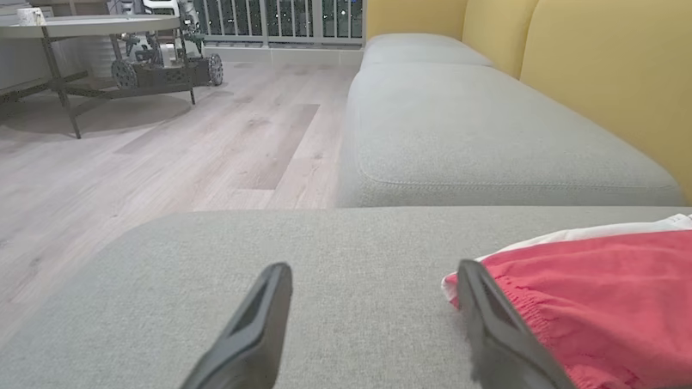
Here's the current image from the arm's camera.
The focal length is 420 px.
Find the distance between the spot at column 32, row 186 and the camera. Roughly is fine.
approximately 150cm
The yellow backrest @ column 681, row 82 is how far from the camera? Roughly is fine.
approximately 73cm
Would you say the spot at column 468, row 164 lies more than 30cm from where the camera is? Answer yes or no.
yes
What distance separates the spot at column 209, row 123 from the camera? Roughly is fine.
approximately 219cm
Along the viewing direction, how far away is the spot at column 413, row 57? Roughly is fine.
approximately 172cm
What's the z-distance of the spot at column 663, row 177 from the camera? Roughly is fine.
approximately 68cm
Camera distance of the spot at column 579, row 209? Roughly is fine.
approximately 46cm
